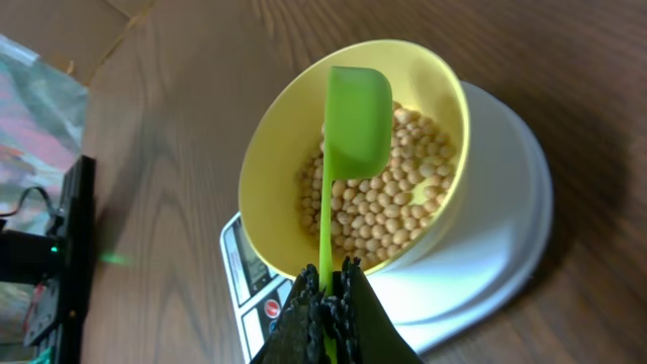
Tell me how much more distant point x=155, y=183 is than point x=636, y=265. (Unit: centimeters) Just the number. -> 27.3
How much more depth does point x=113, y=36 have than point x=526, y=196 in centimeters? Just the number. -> 63.1
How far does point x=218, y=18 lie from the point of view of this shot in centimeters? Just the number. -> 49.2
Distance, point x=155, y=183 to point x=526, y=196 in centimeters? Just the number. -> 40.4
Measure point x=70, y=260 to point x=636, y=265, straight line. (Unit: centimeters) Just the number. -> 54.9
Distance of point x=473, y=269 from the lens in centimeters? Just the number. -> 14.1
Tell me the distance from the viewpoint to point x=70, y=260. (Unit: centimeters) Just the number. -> 42.6
